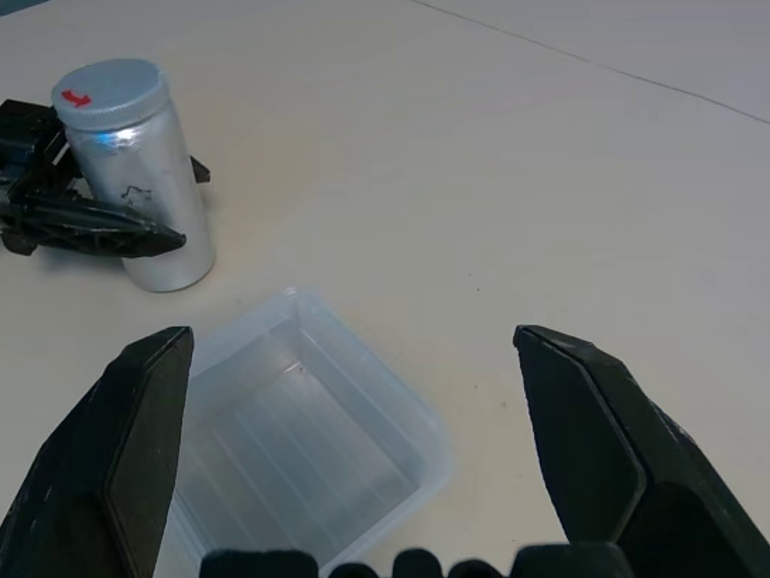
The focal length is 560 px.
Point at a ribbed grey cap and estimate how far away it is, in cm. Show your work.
Location: (113, 93)
Edge pixels: (55, 107), (167, 82)
Span in the image = √((167 − 55)² + (107 − 82)²) = 115 px
Physical span ≈ 5.3 cm
Depth = focal length × physical span / span in the image = 560 × 5.3 / 115 = 25.8 cm
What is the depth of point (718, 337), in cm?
28.9
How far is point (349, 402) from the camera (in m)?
0.283
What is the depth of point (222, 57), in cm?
55.6
